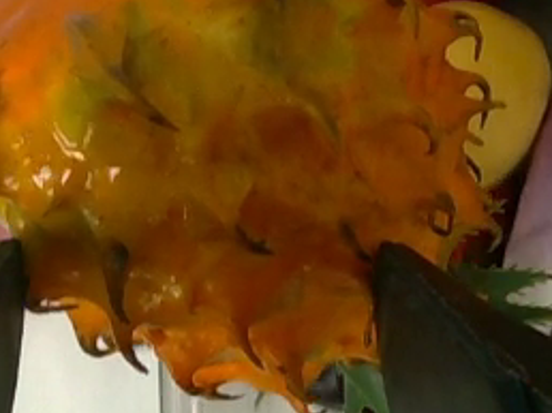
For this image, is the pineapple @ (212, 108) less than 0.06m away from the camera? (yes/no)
No

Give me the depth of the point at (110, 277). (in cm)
Approximately 13.2cm.

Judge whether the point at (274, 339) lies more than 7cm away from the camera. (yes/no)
Yes

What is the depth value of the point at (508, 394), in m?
It's 0.087m away.

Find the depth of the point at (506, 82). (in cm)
I'd estimate 28.1cm.

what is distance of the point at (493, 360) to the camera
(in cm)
Its depth is about 9.3cm.

